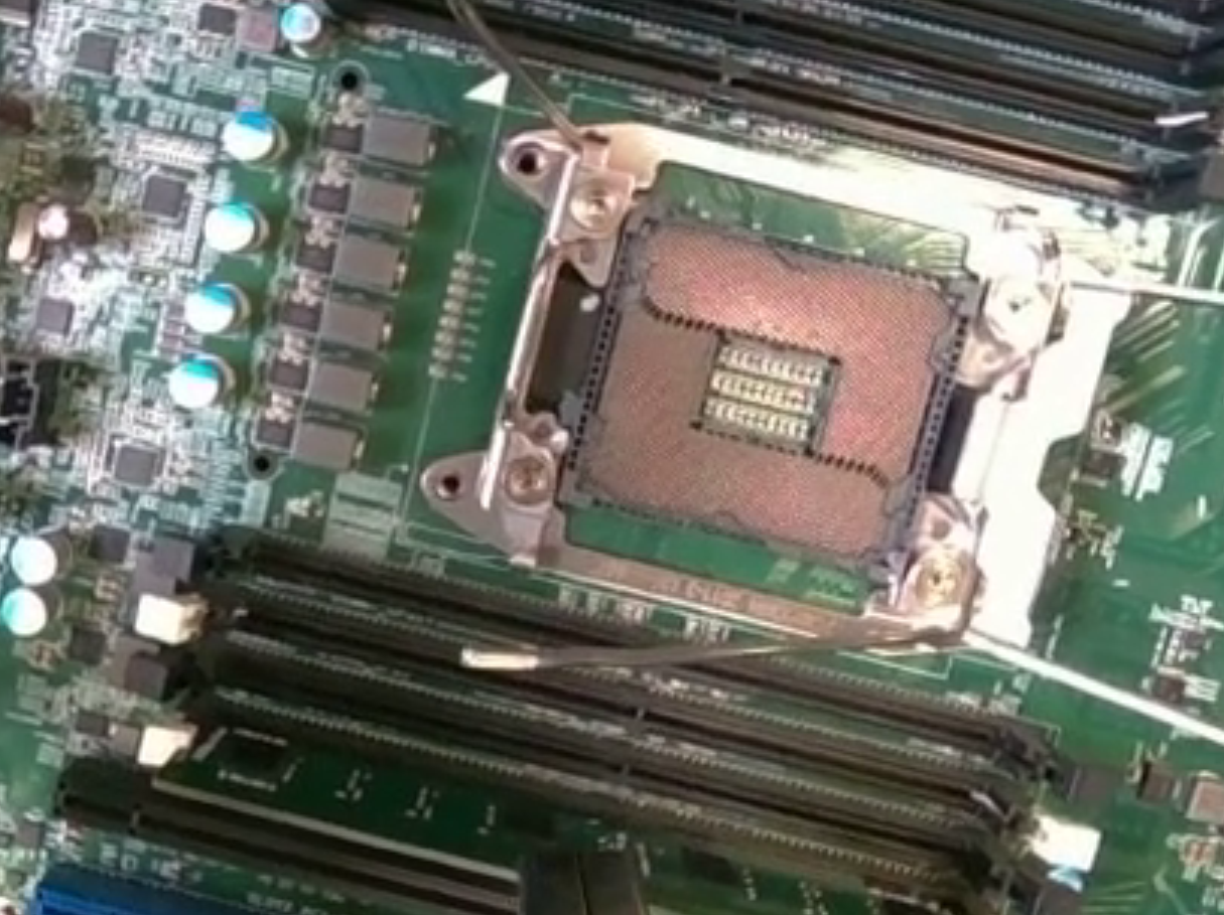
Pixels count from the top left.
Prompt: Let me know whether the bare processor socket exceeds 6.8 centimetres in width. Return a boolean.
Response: true

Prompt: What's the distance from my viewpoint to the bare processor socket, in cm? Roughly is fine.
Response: 20 centimetres

